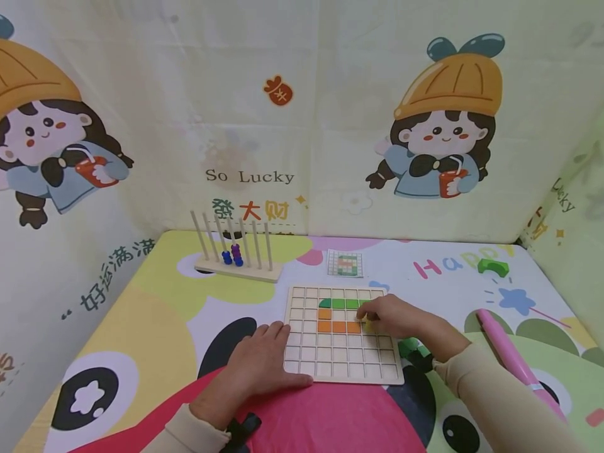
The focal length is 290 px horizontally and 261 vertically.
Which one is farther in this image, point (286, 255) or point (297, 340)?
point (286, 255)

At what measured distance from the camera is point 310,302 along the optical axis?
0.634 metres

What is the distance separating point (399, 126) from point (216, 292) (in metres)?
0.568

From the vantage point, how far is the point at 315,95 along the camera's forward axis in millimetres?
588

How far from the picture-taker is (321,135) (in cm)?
63.7

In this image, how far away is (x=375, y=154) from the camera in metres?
0.658

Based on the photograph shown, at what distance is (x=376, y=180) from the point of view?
2.302 ft

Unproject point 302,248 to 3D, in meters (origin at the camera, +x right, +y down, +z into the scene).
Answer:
(0.002, 0.065, 0.773)

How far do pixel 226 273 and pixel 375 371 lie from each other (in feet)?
1.297

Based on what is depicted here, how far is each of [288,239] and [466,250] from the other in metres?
0.482

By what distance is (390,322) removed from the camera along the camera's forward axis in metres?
0.482

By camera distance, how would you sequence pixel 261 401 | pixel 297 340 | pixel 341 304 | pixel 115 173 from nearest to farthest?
1. pixel 261 401
2. pixel 297 340
3. pixel 341 304
4. pixel 115 173

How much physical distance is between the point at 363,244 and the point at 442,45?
51.0 centimetres

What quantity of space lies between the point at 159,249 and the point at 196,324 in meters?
0.267

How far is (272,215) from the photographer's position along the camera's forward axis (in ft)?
2.592

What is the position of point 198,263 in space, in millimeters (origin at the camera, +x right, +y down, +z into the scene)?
(-251, 100, 722)

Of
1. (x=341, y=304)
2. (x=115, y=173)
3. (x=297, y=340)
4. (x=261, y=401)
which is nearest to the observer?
(x=261, y=401)

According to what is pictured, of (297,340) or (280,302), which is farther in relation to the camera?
(280,302)

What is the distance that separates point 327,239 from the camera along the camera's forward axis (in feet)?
2.652

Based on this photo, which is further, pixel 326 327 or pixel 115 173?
pixel 115 173

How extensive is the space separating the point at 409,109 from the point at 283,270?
0.482 meters

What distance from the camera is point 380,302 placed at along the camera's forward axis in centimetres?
50.5

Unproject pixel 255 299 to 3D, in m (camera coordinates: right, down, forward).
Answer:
(-0.102, 0.178, 0.646)
